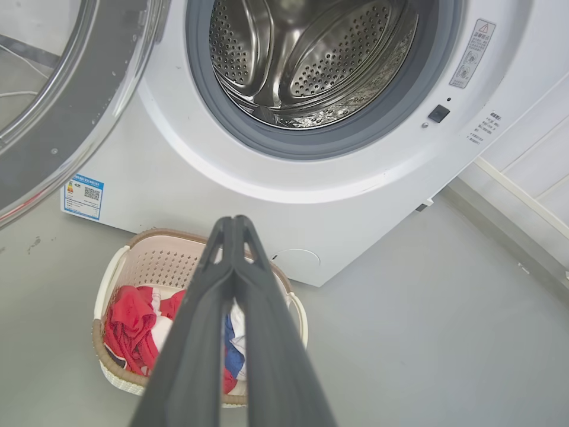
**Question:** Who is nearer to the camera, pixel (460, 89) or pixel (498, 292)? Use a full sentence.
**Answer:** In this photo, of pixel (460, 89) and pixel (498, 292), the one closer to the camera is pixel (460, 89).

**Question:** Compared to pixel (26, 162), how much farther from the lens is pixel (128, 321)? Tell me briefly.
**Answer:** Pixel (128, 321) sits deeper in the scene than pixel (26, 162), by 137mm.

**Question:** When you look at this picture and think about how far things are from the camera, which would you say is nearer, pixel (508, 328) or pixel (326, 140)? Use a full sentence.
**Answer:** Measured from the camera, the closer of pixel (508, 328) and pixel (326, 140) is pixel (326, 140).

